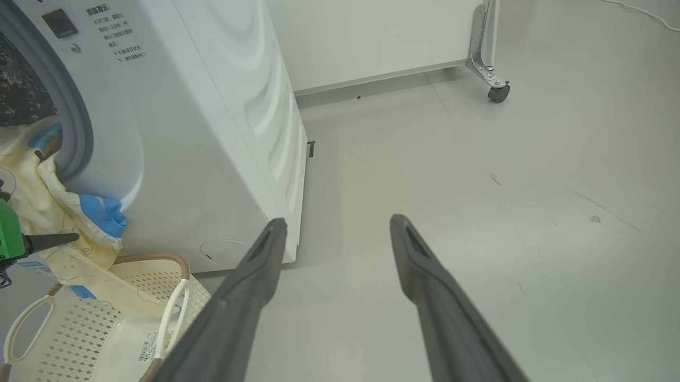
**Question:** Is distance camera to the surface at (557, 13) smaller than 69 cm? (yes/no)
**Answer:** no

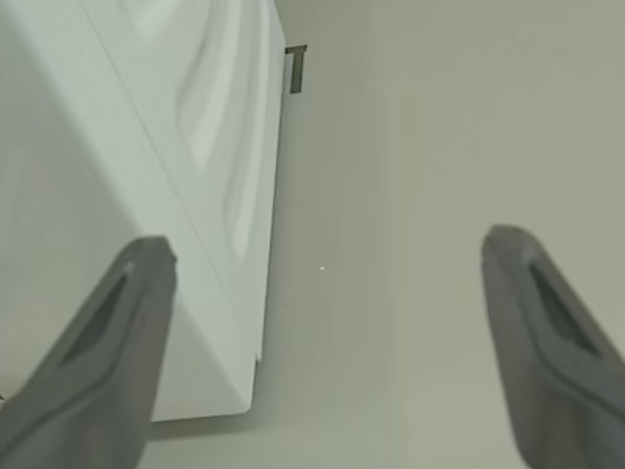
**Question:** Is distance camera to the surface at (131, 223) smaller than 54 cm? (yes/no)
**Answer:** yes

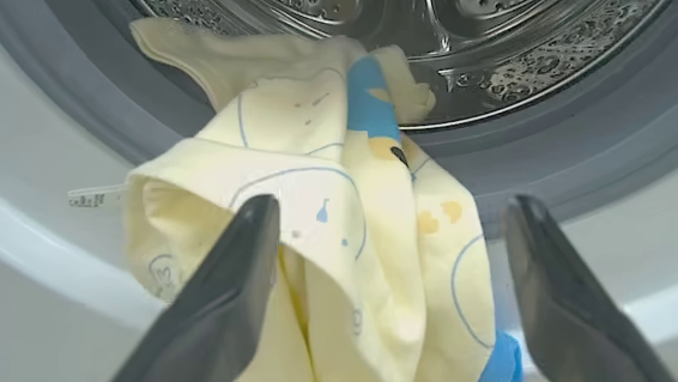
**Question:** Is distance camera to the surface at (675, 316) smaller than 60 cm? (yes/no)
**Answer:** yes

